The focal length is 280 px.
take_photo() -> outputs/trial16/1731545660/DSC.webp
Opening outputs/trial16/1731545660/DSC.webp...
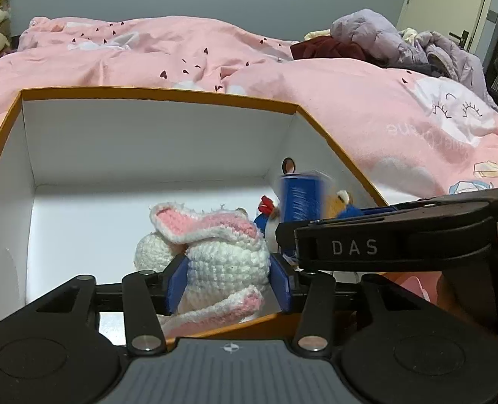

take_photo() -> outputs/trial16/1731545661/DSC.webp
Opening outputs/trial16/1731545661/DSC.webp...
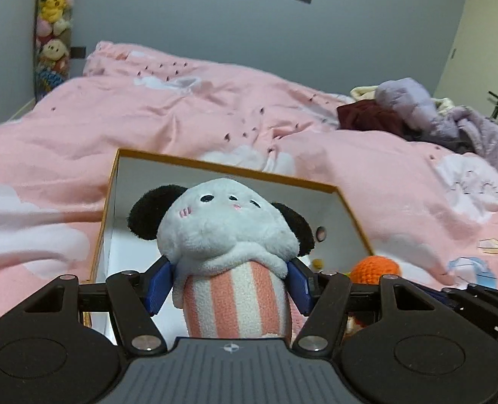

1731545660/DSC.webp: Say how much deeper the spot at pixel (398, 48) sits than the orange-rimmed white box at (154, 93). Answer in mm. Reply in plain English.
Roughly 287 mm farther from the camera.

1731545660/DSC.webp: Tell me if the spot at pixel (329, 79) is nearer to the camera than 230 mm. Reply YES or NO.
NO.

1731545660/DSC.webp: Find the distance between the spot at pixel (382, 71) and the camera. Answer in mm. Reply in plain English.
Somewhere near 434 mm.

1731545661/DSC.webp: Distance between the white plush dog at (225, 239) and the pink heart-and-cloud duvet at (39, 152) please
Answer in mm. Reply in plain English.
About 279 mm, straight-line.

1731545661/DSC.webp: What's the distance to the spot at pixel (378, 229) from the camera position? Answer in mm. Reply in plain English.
It's 384 mm away.

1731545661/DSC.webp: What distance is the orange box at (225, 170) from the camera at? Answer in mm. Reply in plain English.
Approximately 331 mm.

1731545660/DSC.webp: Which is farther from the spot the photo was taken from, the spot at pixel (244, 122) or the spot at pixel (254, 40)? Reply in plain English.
The spot at pixel (254, 40).

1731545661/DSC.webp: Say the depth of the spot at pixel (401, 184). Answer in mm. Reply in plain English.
Depth: 413 mm.

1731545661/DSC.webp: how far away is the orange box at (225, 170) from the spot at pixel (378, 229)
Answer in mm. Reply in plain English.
Close to 237 mm.

